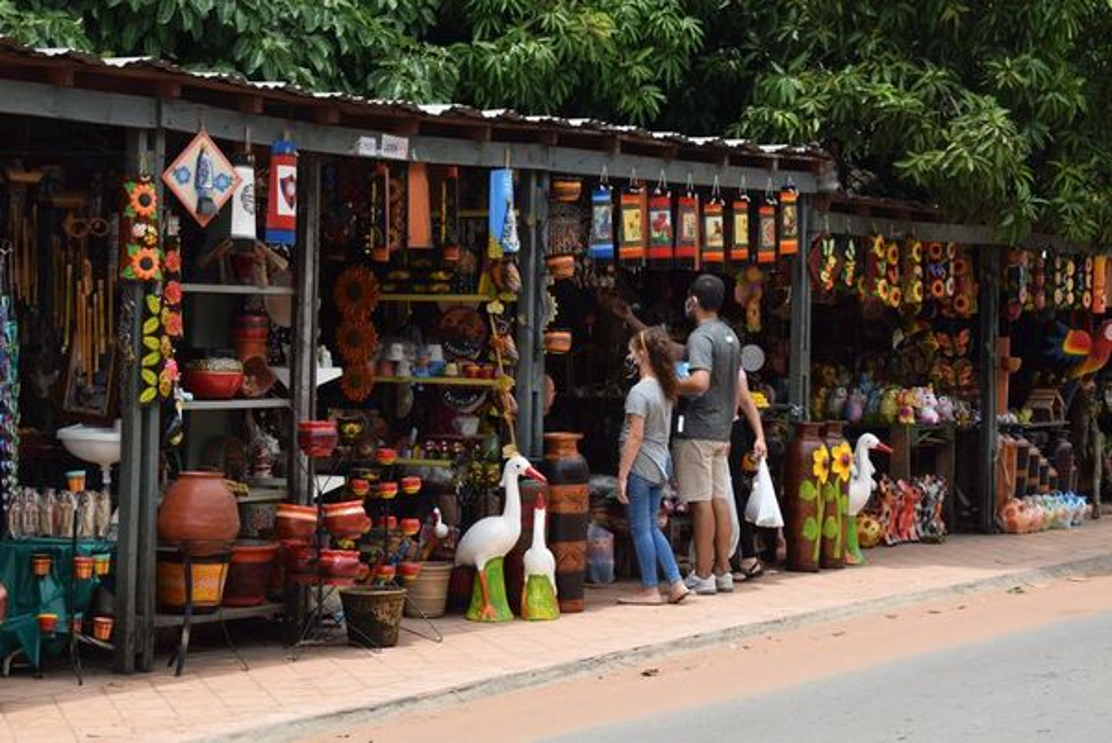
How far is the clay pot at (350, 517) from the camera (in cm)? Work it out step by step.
Edge pixels: (323, 520), (370, 520)
Real size ≈ 26.6 cm
Size in the image = 370 − 323 = 47 px
Focal length ≈ 1960 px
Depth = focal length × real size ÷ size in the image = 1960 × 26.6 ÷ 47 = 1109.3 cm
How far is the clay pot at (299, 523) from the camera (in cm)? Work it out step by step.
Edge pixels: (274, 521), (317, 521)
Real size ≈ 23.9 cm
Size in the image = 317 − 274 = 43 px
Depth = focal length × real size ÷ size in the image = 1960 × 23.9 ÷ 43 = 1089.4 cm
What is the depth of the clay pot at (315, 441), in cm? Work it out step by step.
Edge pixels: (297, 439), (338, 439)
Real size ≈ 22.5 cm
Size in the image = 338 − 297 = 41 px
Depth = focal length × real size ÷ size in the image = 1960 × 22.5 ÷ 41 = 1075.6 cm
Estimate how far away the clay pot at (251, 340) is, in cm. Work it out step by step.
Edge pixels: (248, 313), (248, 360)
Real size ≈ 27.4 cm
Size in the image = 360 − 313 = 47 px
Depth = focal length × real size ÷ size in the image = 1960 × 27.4 ÷ 47 = 1142.6 cm
